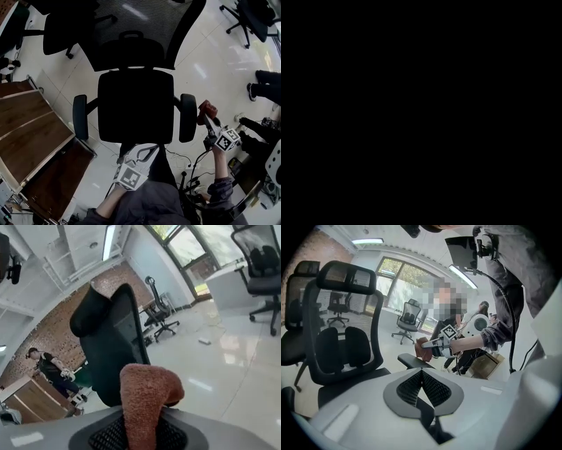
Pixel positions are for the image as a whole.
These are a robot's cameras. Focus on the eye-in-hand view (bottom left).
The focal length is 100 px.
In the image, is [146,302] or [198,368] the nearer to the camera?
[198,368]

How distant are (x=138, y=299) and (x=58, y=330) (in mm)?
2753

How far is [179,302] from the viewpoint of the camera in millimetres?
2956

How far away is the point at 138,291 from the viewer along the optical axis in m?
3.623

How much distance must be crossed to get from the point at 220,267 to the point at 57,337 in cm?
449.2

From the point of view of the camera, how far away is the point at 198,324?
1.689 meters

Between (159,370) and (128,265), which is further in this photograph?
(128,265)

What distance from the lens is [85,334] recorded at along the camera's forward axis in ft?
1.992

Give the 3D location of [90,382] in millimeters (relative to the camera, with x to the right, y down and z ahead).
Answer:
(-1393, 1200, 2529)

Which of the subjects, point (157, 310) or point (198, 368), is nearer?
point (198, 368)

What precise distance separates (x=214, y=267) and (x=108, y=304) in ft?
8.452

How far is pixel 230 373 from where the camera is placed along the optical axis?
2.149ft

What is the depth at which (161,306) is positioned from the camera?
1939 millimetres

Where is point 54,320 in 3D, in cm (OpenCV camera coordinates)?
(-256.8, -60.1, 268.1)

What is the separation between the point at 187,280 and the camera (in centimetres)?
259.0

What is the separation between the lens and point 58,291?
2666 mm

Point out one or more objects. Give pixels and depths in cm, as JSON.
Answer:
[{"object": "cloth", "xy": [144, 403], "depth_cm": 6.8}]

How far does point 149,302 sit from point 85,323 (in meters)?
3.419
